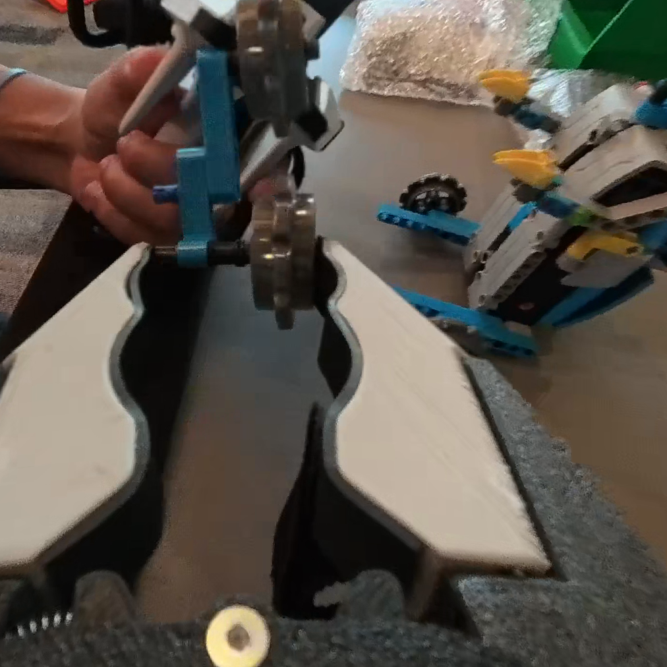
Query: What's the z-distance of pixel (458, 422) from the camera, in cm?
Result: I'd say 8.5 cm.
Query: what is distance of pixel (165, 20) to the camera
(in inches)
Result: 38.6 in from the camera.
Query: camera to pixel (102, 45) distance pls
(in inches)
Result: About 42.1 in.
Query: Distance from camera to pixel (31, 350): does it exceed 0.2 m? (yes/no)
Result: no
